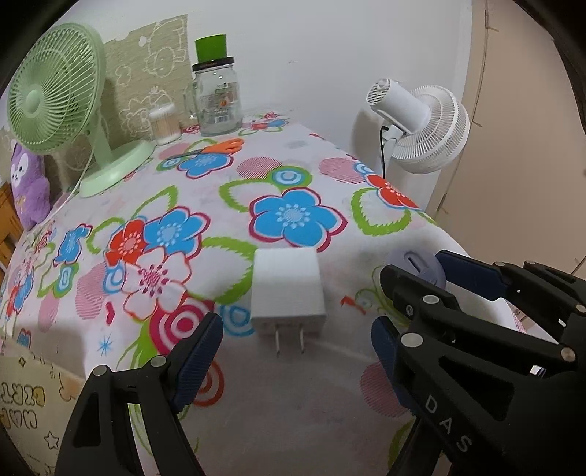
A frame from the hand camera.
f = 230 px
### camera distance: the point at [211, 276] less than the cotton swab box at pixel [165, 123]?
Yes.

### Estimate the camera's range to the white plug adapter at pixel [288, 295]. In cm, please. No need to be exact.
12 centimeters.

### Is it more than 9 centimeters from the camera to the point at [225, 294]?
Yes.

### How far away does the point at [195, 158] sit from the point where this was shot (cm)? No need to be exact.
28 centimeters.

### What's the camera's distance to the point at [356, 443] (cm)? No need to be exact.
8 centimeters.

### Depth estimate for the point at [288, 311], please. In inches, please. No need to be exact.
4 inches.

